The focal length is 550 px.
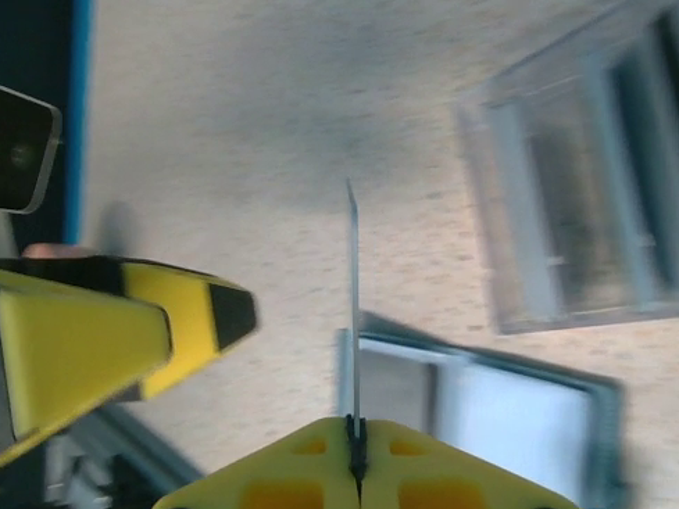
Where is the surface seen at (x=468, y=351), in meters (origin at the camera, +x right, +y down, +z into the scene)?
(0.068, 0.051, 0.283)

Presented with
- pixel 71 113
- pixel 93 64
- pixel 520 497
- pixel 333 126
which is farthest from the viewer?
pixel 71 113

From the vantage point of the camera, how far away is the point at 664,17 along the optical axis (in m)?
0.21

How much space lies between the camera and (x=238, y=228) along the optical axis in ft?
1.42

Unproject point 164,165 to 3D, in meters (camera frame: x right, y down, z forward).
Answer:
(-0.165, -0.084, 0.517)

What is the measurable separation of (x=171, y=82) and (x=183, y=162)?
81 mm

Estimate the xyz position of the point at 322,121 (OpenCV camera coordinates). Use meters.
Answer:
(-0.011, -0.089, 0.360)

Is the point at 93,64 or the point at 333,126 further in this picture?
the point at 93,64

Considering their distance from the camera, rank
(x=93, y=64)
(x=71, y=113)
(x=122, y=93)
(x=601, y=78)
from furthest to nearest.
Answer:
(x=71, y=113), (x=93, y=64), (x=122, y=93), (x=601, y=78)

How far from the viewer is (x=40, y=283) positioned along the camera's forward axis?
0.496 ft

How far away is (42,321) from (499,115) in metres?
0.22

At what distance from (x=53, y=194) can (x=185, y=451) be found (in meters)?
0.42

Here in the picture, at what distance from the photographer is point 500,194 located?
0.27 meters

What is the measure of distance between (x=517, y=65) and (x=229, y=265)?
270mm

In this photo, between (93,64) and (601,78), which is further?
(93,64)

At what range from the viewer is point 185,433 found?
1.621ft

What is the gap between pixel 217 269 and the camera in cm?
45.4

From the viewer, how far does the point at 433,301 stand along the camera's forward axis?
0.30 metres

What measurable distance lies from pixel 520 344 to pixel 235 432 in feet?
0.86

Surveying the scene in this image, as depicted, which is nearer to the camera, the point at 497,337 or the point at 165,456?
the point at 497,337

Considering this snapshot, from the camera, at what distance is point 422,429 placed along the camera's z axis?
11.56 inches

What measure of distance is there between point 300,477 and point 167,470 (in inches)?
19.23

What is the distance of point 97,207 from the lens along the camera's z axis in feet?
2.08
